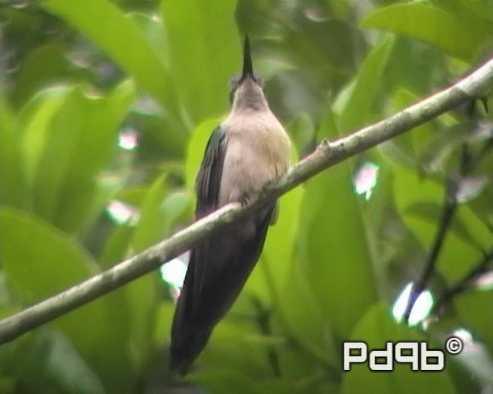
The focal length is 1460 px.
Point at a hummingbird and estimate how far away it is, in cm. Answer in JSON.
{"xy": [218, 187], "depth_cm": 52.3}
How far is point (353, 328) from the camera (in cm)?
47.8
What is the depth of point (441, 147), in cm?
49.0
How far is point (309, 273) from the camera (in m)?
0.481
